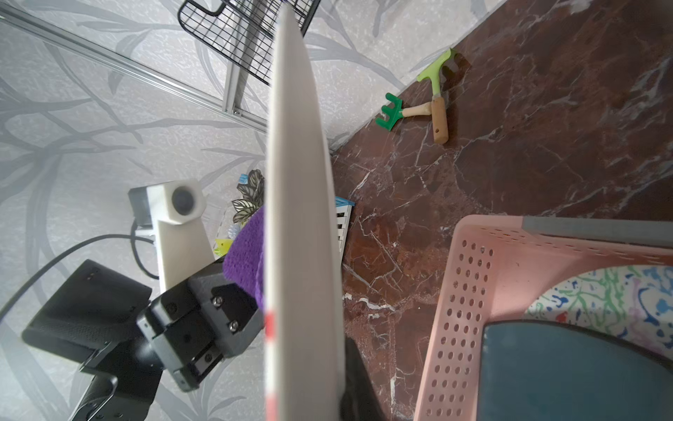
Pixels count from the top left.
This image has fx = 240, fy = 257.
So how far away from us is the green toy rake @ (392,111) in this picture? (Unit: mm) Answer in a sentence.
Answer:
That's 569 mm.
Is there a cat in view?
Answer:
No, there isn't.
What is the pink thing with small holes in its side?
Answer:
It is a plastic basket.
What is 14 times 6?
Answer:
14 times 6 is 84.
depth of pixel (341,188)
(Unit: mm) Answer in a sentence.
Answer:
It's roughly 752 mm from the lens.
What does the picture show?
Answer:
A tilted view of a dark marbled surface with small garden tools and a pink basket, a black robotic gripper at the left, and a long pale object close to the camera.
